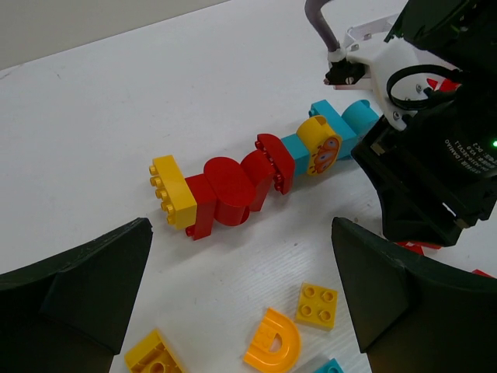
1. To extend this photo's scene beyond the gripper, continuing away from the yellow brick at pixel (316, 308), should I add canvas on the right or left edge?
left
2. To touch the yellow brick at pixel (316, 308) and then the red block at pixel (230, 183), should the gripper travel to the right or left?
left
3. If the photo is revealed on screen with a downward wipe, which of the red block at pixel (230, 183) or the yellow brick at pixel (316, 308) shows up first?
the red block
